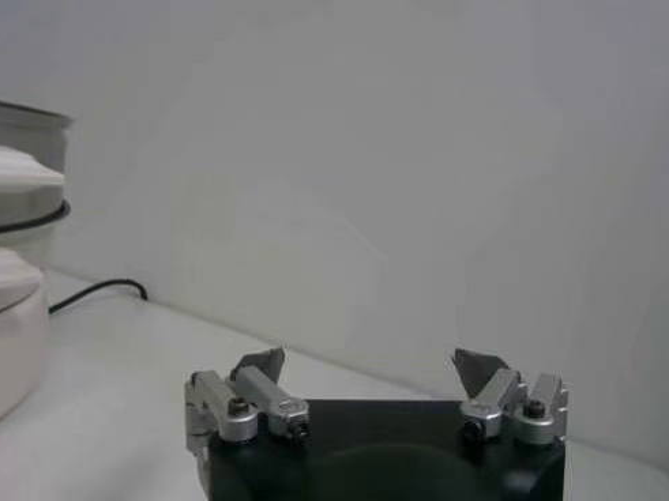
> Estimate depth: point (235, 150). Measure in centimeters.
54.4 cm
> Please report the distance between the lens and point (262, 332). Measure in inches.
22.1 in
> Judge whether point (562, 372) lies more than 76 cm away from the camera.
no
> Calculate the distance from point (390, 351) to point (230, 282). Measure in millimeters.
214 mm
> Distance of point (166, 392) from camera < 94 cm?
yes
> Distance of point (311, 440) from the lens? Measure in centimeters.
14.6 cm
